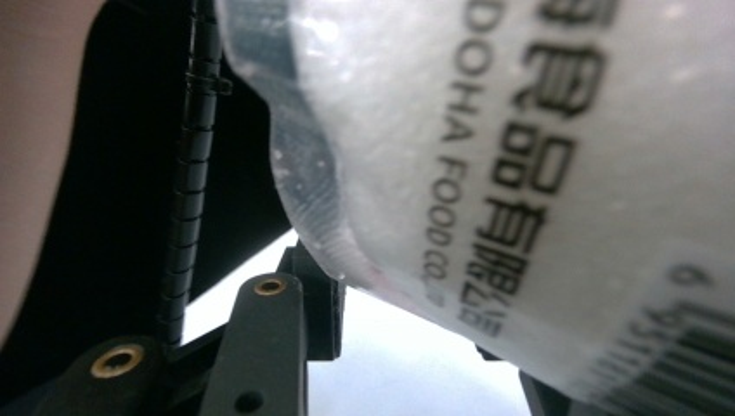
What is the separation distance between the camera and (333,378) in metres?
0.271

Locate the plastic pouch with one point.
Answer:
[538, 174]

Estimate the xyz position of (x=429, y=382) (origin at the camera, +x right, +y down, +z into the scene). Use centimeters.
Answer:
(4.0, 11.3, 24.2)

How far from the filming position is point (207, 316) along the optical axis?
37.5 centimetres

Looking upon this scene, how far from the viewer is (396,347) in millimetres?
270

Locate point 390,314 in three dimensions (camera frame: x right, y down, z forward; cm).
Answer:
(1.9, 8.3, 29.3)

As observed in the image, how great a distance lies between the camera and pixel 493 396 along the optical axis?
22.1 cm

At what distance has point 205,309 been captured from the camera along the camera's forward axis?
1.262 ft

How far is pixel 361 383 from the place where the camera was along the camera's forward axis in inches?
10.22

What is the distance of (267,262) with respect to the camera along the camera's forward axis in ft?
1.316

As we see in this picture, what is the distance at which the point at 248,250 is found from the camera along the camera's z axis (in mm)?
437
